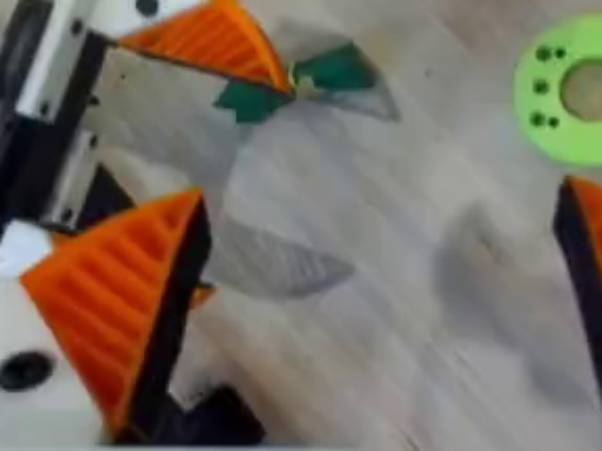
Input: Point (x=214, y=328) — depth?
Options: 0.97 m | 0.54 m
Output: 0.54 m
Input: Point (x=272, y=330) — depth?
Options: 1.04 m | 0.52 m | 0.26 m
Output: 0.52 m
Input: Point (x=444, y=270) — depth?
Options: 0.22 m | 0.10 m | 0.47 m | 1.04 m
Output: 0.47 m
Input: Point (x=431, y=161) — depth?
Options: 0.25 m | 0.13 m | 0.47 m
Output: 0.47 m
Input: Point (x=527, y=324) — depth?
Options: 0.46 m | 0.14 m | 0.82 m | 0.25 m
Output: 0.46 m
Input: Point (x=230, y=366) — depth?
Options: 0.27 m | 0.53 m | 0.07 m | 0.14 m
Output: 0.53 m
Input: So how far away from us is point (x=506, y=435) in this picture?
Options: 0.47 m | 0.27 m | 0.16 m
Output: 0.47 m
